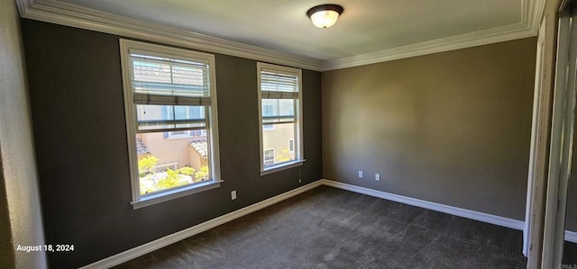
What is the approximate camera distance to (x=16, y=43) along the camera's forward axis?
1.62m

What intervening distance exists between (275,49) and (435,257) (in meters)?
3.28

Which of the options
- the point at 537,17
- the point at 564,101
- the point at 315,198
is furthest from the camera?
the point at 315,198

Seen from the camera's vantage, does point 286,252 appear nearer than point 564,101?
No

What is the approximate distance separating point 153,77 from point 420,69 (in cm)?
355

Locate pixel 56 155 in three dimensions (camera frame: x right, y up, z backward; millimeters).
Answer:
(-2029, -181, -2189)

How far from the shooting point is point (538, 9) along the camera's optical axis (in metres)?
2.23

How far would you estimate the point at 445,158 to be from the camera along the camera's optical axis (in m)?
3.57

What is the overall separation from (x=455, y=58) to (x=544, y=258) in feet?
8.55

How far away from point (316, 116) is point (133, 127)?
318cm

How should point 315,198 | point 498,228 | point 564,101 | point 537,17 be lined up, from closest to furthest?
1. point 564,101
2. point 537,17
3. point 498,228
4. point 315,198

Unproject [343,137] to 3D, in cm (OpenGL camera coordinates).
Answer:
(104, -5, -469)

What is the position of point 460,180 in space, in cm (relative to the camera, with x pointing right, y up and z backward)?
(238, -64, -347)

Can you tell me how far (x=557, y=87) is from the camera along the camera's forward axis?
1.53m

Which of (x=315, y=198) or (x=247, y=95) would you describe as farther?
(x=315, y=198)

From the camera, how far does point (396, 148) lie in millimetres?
4039

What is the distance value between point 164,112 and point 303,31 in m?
1.86

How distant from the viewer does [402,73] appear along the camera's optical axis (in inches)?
152

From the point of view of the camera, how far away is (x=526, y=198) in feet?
9.91

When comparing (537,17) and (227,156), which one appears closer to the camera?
(537,17)

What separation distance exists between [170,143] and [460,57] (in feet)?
12.7

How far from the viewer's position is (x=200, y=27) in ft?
9.05

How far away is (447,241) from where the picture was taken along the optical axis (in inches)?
111
